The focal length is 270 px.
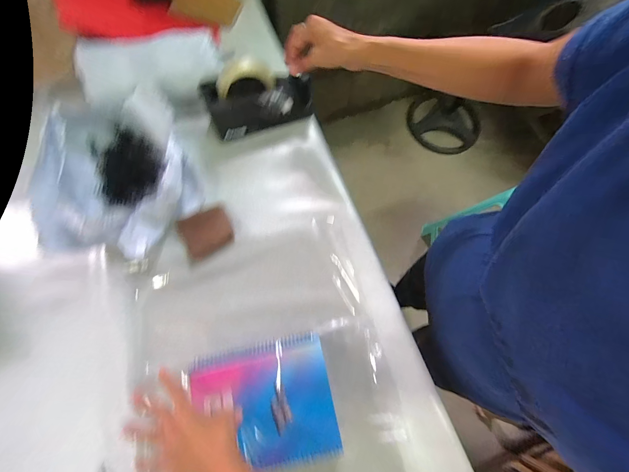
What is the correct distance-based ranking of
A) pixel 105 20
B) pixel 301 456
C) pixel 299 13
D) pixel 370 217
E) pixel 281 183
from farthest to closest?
pixel 370 217, pixel 299 13, pixel 105 20, pixel 281 183, pixel 301 456

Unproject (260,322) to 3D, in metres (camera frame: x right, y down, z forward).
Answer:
(-0.094, 0.149, 0.464)

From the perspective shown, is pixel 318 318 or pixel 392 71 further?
pixel 318 318

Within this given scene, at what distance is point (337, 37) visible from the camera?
0.377m

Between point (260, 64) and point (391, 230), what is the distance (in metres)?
1.197

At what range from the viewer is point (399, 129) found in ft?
5.061

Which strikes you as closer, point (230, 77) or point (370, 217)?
point (230, 77)

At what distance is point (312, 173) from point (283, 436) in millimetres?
442

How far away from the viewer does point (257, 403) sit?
0.385 m

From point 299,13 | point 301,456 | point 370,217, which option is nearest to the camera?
point 301,456

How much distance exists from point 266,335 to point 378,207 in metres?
1.229

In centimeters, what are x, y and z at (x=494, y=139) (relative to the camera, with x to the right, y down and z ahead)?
(100.8, -53.7, 150.4)

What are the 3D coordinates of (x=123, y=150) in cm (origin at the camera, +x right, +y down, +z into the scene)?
(-37.6, -16.9, 53.1)

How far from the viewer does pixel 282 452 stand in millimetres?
367

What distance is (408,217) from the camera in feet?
5.057

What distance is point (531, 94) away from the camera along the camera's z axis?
0.338 meters

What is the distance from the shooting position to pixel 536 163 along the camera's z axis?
0.258 meters

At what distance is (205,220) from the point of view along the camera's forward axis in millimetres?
503

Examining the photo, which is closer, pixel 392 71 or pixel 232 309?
pixel 392 71

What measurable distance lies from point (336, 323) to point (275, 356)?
115 millimetres

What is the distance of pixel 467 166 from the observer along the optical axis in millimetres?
1563

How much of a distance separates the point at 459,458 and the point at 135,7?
114.7cm

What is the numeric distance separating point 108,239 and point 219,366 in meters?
0.288
